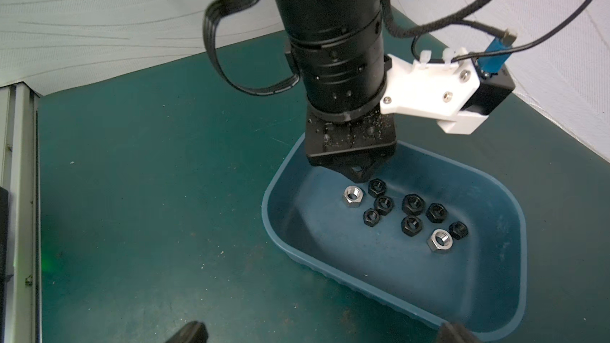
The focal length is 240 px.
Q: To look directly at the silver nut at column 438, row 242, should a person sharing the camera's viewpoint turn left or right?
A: right
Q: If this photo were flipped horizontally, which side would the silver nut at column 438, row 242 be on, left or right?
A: left
